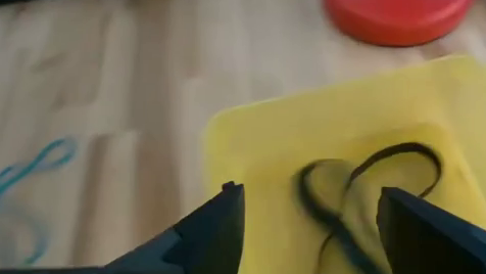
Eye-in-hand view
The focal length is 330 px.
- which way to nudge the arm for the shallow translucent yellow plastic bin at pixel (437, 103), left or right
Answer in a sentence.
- It's right for the shallow translucent yellow plastic bin at pixel (437, 103).
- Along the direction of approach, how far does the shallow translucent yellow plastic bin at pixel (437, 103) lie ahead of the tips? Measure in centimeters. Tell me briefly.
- 16.5cm more.
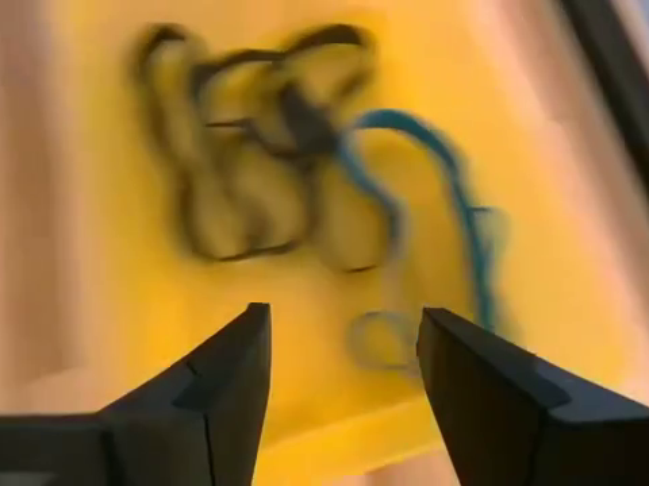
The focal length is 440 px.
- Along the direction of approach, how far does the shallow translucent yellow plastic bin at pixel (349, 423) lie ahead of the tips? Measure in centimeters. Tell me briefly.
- 7.3cm more.
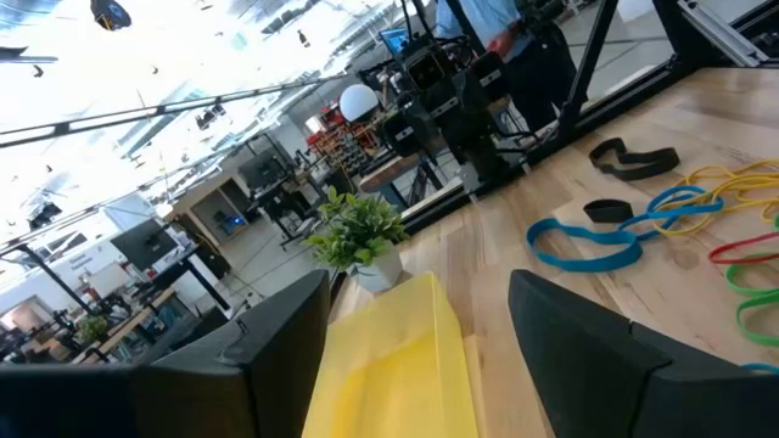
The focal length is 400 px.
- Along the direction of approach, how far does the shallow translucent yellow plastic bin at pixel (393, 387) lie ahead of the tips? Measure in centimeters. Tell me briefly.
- 23.8cm more.
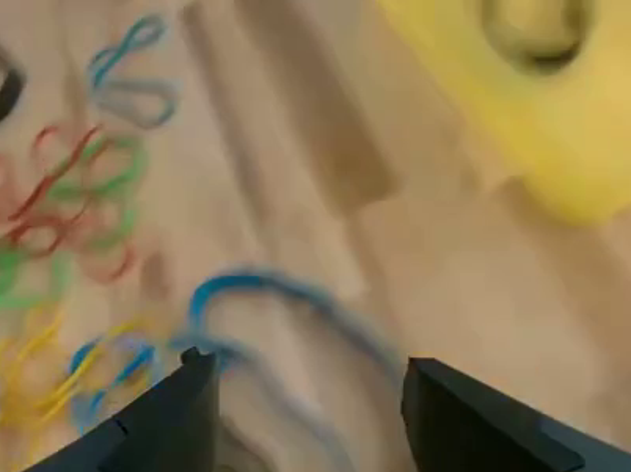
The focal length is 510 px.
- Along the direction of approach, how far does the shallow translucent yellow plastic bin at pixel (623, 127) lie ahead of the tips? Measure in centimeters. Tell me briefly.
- 18.9cm more.
